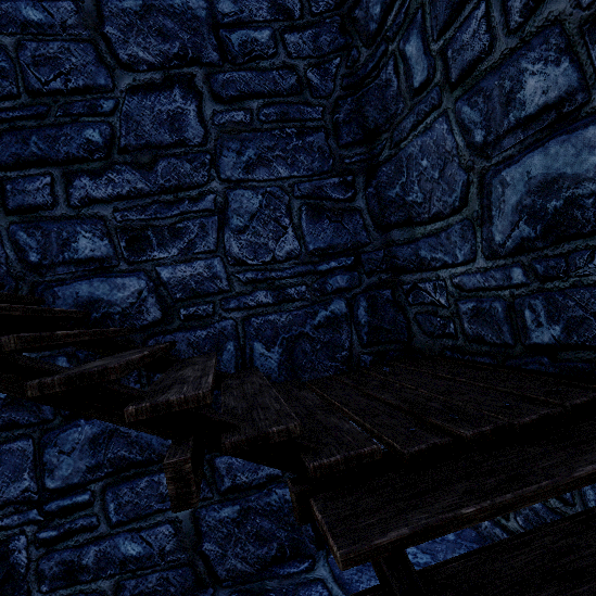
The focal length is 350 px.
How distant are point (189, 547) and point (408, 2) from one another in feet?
16.8

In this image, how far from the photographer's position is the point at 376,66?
351 centimetres

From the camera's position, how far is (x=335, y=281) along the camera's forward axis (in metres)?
3.69

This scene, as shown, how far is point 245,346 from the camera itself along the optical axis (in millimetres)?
3435

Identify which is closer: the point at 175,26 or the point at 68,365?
the point at 68,365

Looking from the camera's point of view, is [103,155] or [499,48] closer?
[499,48]

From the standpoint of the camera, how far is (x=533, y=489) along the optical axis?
1.29m

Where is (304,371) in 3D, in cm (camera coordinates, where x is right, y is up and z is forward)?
(6, -75, 355)

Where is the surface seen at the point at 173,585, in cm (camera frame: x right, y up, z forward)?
(-116, -266, 314)

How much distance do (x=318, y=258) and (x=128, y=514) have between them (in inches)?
119

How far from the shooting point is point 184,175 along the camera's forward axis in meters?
3.41

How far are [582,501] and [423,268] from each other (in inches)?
78.8

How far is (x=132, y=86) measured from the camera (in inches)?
132

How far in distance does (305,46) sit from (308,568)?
208 inches

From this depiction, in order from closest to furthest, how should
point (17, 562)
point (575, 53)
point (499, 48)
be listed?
point (575, 53) < point (499, 48) < point (17, 562)

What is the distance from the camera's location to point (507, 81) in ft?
7.22

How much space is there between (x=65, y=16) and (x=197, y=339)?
132 inches

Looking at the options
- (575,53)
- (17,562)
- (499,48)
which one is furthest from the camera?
(17,562)

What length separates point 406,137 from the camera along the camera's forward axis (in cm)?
326

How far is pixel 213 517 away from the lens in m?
3.26

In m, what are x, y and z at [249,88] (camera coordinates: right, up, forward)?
(-0.52, 2.19, 3.62)

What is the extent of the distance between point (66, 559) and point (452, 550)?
11.3 ft
